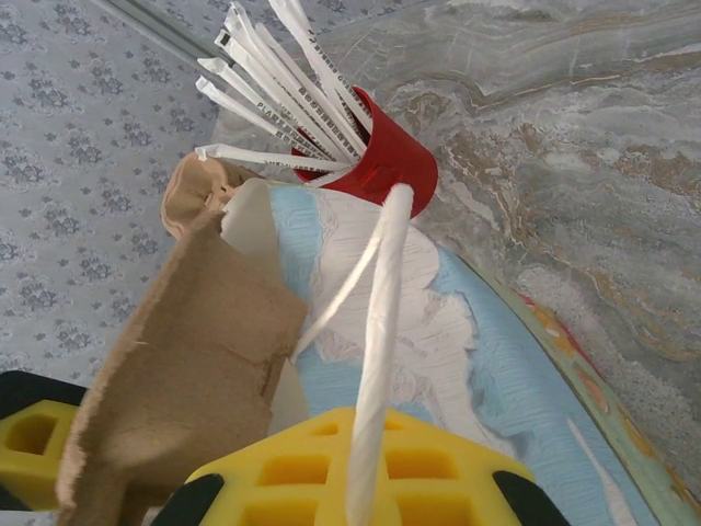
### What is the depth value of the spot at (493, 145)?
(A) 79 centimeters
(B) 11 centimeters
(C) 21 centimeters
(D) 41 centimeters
(D) 41 centimeters

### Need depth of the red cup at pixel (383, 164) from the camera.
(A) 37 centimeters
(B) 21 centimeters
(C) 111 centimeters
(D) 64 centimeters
(A) 37 centimeters

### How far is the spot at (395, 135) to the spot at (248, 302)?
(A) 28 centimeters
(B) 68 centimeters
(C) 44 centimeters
(A) 28 centimeters

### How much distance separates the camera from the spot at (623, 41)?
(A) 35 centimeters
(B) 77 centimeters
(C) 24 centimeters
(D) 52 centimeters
(A) 35 centimeters

